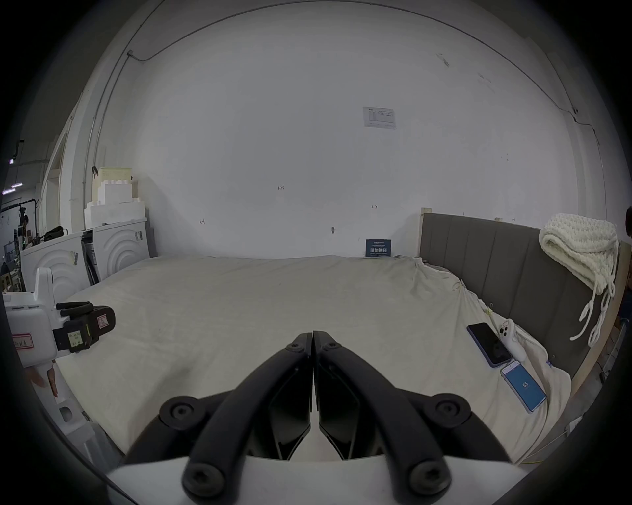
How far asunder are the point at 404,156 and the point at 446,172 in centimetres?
35.8

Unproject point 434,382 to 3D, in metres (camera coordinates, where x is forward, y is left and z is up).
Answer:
(0.269, -0.239, -0.261)

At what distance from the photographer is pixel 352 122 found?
3.376 feet

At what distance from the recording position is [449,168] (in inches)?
41.13

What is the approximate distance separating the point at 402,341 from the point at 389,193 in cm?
98.5

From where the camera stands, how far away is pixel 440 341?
0.375 m

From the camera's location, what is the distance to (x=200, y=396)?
0.794 ft

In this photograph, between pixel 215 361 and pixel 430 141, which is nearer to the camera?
pixel 215 361

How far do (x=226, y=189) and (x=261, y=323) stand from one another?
1065 millimetres

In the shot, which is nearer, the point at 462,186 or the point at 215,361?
the point at 215,361

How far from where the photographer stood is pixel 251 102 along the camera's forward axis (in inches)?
39.87

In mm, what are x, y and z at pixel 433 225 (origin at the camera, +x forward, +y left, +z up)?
(925, -663, 160)

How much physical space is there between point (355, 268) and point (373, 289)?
257 mm

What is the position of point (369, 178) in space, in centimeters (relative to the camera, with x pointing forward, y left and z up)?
(111.8, -34.1, 48.1)

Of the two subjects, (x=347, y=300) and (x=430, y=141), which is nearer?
(x=347, y=300)

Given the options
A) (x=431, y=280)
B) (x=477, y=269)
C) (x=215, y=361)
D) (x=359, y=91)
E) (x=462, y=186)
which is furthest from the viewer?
(x=462, y=186)

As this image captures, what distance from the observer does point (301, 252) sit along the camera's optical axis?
1256 mm

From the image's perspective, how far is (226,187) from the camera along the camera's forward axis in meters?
1.181

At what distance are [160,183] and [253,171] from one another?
94.1 centimetres

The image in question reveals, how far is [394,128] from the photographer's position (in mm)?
1016

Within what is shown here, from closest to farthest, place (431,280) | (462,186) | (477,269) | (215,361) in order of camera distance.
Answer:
(215,361)
(477,269)
(431,280)
(462,186)

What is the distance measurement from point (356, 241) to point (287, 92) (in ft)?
3.846

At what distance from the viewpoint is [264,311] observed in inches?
22.08
